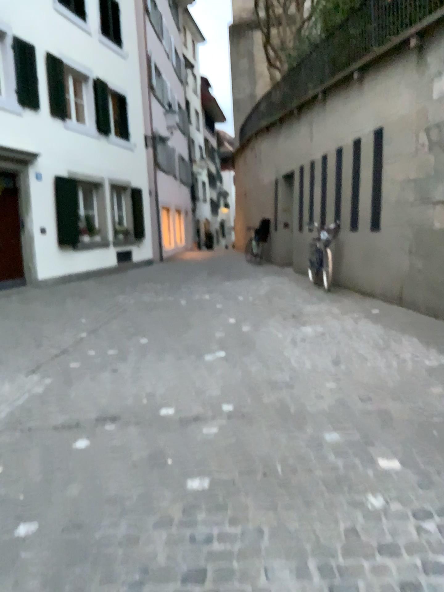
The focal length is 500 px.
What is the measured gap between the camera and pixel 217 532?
2100mm

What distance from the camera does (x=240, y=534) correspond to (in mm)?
2068

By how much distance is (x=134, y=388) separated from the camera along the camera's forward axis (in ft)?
13.5

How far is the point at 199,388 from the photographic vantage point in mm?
3971

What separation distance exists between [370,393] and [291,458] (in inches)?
43.3

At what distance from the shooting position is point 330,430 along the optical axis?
9.84 ft

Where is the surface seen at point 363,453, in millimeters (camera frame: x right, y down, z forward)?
(761, 878, 2670)

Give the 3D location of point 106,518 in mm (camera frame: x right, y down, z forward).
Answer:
(-521, 1038, 2264)

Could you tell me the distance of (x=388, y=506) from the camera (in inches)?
85.5

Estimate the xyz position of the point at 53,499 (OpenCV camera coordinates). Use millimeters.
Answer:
(-834, 1043, 2475)

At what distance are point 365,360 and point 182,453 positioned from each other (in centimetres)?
208

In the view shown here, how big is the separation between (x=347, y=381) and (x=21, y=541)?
2.51 metres

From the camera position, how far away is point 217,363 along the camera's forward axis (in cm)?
465

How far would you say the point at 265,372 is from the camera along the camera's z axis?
167 inches

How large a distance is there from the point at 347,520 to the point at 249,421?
1209 millimetres

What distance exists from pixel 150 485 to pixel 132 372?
6.92 ft

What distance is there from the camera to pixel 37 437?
3293 mm
